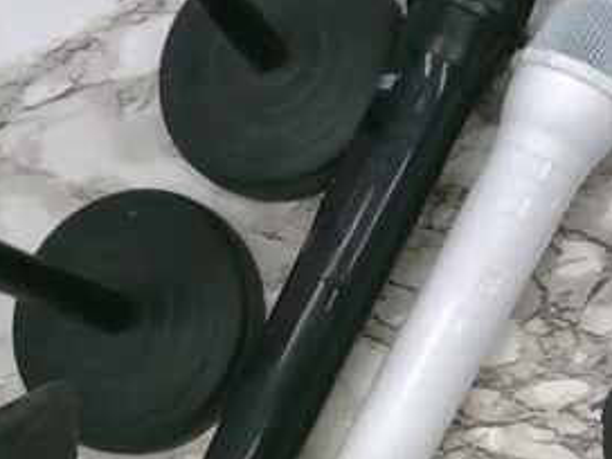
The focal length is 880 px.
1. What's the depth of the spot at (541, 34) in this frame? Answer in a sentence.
The camera is separated from the spot at (541, 34) by 31.5 cm.
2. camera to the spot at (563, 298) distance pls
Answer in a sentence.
Along the camera's viewing axis, the spot at (563, 298) is 32.7 cm out.
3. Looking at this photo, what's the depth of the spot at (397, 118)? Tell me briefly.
The spot at (397, 118) is at a depth of 32.8 cm.
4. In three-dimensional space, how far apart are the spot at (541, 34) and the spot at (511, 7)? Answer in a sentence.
The direct distance between the spot at (541, 34) and the spot at (511, 7) works out to 1.6 cm.
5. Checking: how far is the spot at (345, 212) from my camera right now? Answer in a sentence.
From where the picture was taken, the spot at (345, 212) is about 32.8 cm away.
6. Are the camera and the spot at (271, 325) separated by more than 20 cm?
Yep
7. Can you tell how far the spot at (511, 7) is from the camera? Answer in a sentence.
The range from the camera to the spot at (511, 7) is 32.2 cm.
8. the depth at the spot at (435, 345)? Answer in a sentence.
By my estimate, the spot at (435, 345) is 30.6 cm from the camera.
